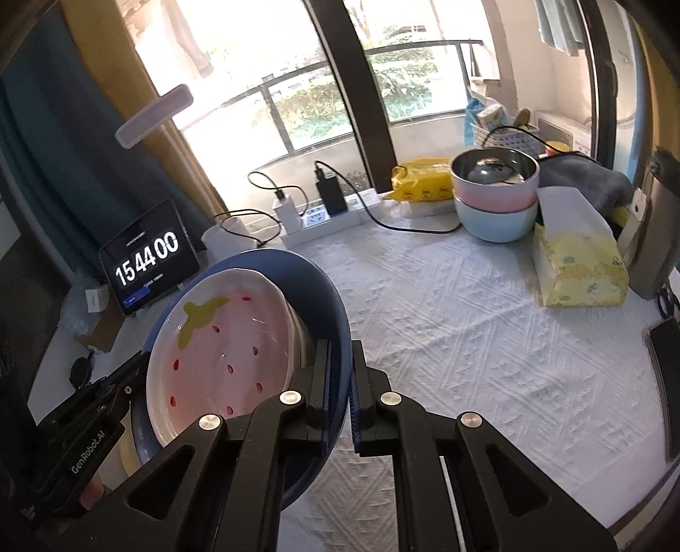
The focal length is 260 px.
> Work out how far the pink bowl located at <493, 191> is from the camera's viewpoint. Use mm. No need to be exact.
233 mm.
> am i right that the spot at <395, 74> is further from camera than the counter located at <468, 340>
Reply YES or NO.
YES.
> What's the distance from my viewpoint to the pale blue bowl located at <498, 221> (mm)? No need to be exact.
256 mm.
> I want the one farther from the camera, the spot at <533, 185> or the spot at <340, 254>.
The spot at <340, 254>.
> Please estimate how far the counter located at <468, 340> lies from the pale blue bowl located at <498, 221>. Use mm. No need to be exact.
139 mm.
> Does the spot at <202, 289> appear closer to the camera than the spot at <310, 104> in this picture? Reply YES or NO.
YES.
